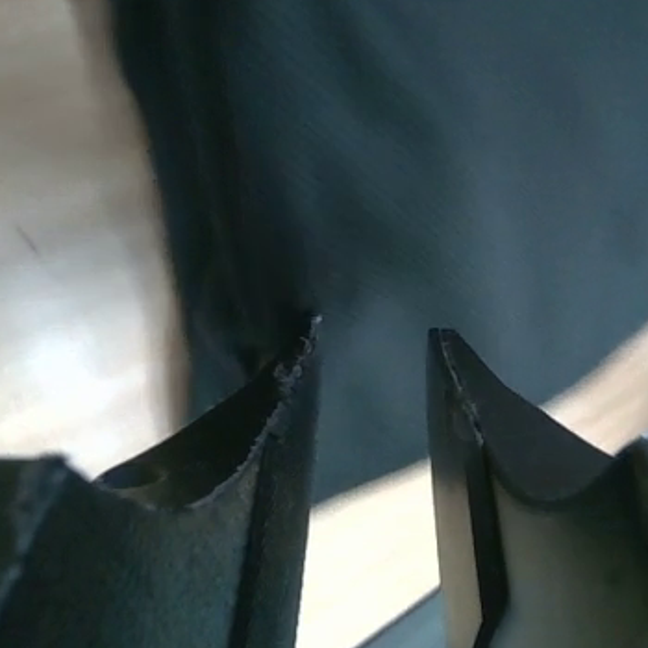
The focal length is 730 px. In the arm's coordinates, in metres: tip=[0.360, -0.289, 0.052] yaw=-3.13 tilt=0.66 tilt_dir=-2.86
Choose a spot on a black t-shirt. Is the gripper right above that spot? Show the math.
Black t-shirt: pixel (504, 73)
Spot straight below the gripper: (322, 275)
Offset right in the image ≈ 0.051 m
Offset up in the image ≈ 0.033 m
Image right, in the arm's axes = (cos(yaw), sin(yaw)) = (cos(-3.13), sin(-3.13)) = (-1.000, -0.012)
Image up, in the arm's axes = (-sin(yaw), cos(yaw)) = (0.012, -1.000)
Move = offset right × image right + offset up × image up = 0.051 × (-1.000, -0.012) + 0.033 × (0.012, -1.000) = (-0.051, -0.034) m
New position = tip + move = (0.360, -0.289) + (-0.051, -0.034) = (0.309, -0.323) m
Length of the move = √((-0.051)² + (-0.034)²) = 0.061 m
Lined up (within 0.02 m)? 0.061 ≥ 0.02, so no
